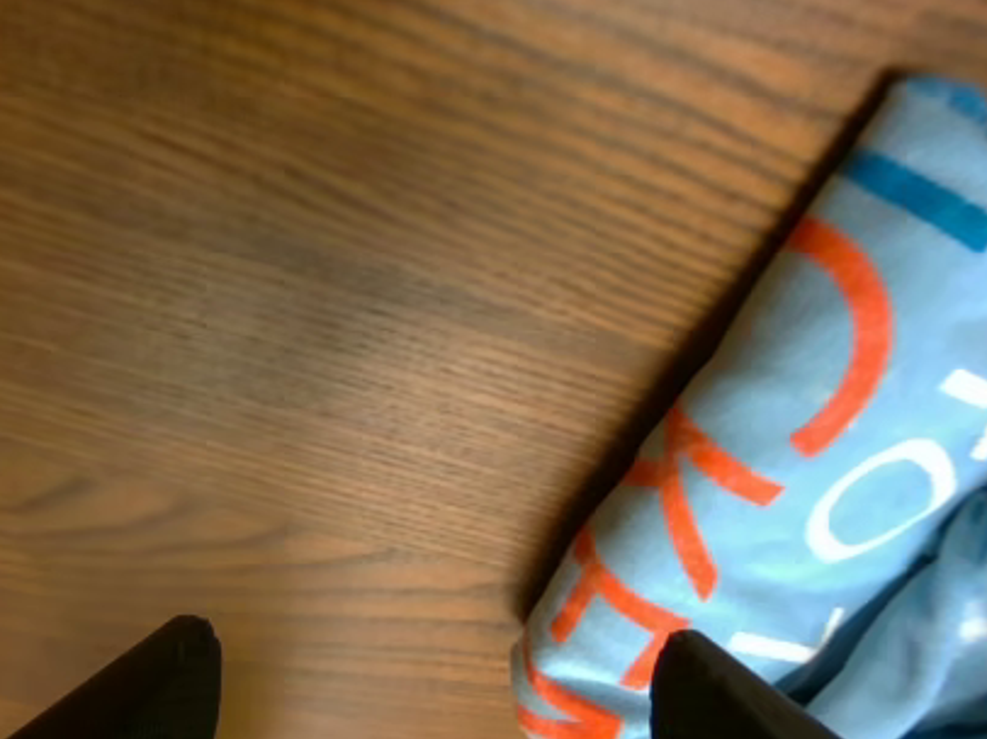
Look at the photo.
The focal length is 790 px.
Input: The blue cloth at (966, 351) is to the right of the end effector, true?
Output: yes
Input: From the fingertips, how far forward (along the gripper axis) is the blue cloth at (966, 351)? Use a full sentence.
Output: The remaining forward travel before the fingers are even with the blue cloth at (966, 351) is 8.4 centimeters.
